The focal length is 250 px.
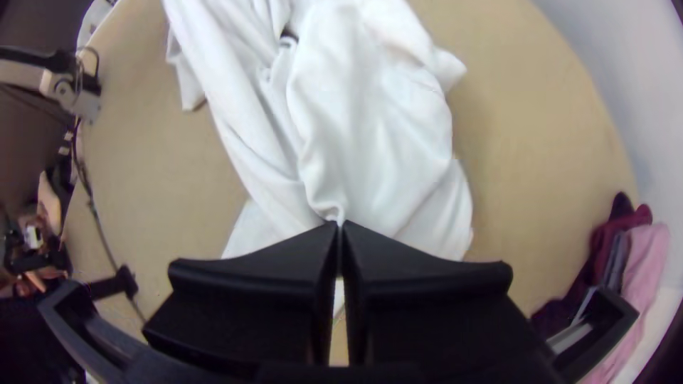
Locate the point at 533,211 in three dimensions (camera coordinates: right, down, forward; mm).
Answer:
(206, 53, 200)

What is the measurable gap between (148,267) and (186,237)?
10.3 cm

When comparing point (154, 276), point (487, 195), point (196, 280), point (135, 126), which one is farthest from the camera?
point (135, 126)

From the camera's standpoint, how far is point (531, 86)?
213mm

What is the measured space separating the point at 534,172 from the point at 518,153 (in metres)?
0.031

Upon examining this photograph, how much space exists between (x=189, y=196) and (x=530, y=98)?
0.403 m

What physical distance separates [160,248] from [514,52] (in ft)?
1.641

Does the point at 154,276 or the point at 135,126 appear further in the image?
the point at 135,126

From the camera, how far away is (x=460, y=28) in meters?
0.227

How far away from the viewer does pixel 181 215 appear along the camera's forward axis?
0.233m

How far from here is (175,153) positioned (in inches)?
9.53

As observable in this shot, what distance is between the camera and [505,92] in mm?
216

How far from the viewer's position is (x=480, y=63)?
0.221 meters

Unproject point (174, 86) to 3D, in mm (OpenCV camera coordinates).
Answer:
(-219, -100, 254)

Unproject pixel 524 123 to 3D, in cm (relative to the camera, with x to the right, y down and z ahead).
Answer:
(20.0, -4.3, 21.0)

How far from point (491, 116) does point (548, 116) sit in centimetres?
9.0

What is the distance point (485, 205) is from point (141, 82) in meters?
0.479

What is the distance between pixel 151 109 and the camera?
25.5 cm

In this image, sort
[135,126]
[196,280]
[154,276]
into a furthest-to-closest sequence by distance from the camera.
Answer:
[135,126] → [154,276] → [196,280]

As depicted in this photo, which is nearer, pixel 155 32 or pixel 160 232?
pixel 160 232

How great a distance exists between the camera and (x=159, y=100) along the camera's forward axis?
0.254 m

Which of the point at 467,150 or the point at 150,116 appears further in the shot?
the point at 150,116

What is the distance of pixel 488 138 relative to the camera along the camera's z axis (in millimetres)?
213
